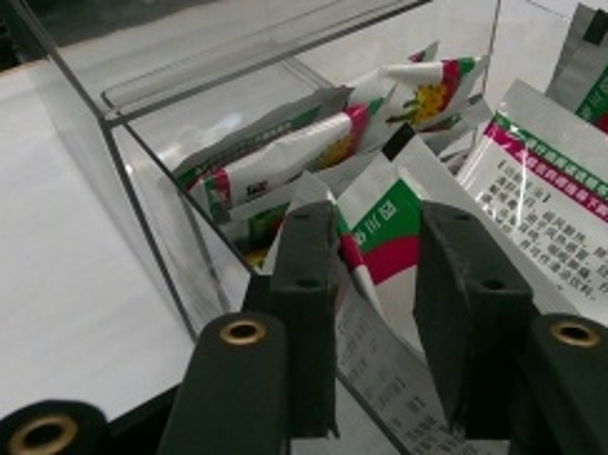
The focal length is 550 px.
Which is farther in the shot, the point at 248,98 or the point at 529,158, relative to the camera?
the point at 248,98

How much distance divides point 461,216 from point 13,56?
190.0 cm

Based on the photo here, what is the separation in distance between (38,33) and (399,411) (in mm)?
158

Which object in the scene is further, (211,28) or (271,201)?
(211,28)

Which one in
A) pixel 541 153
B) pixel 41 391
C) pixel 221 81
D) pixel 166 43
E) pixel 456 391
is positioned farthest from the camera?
pixel 166 43

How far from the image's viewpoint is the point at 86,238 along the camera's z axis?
26.6 centimetres

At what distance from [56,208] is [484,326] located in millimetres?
259

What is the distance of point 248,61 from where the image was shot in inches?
6.10

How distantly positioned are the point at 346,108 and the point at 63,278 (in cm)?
15.5

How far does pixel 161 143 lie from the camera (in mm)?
152

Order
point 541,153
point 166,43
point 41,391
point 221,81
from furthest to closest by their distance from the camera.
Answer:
point 166,43
point 41,391
point 221,81
point 541,153

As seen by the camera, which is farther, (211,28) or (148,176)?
(211,28)

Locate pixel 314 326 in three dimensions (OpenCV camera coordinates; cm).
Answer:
(0.1, 1.3, 7.5)

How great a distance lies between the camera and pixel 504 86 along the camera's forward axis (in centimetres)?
20.5

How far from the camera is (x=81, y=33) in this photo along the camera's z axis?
0.983 ft

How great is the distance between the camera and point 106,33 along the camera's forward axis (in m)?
0.308

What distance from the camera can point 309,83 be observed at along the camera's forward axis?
0.180m

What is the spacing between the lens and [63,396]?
0.691ft

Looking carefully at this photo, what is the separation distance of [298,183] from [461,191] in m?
0.066

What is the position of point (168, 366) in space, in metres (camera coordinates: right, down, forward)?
(-0.053, 0.055, 0.217)

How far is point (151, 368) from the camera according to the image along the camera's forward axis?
0.216 m

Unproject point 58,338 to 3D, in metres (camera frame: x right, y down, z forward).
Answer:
(-0.101, 0.046, 0.229)

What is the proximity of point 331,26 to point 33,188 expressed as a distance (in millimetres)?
201
